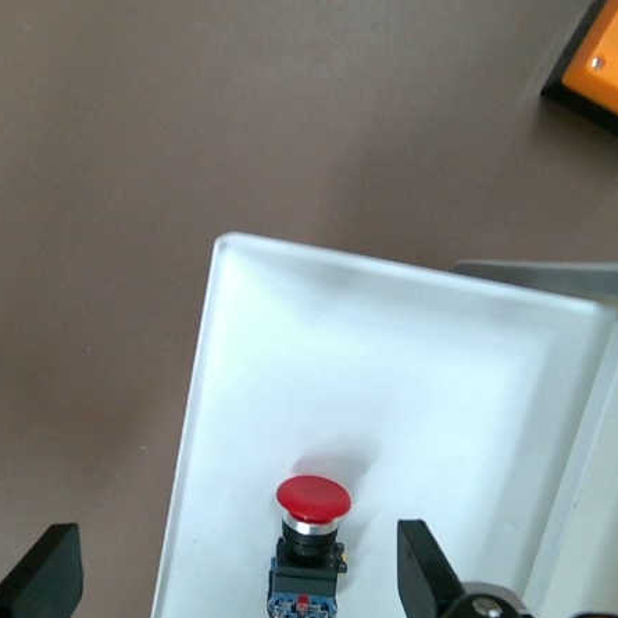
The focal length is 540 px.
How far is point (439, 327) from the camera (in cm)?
28.5
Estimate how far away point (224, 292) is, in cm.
28.2
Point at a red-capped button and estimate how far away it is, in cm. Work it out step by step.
Position in the image: (313, 499)
Edges: (278, 499), (350, 499)
Apparent size = 350 - 278 = 72 px
Physical size ~ 3.8 cm
Distance from the camera = focal length * physical size / apparent size = 540 * 3.8 / 72 = 28.5 cm
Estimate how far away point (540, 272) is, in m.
0.317
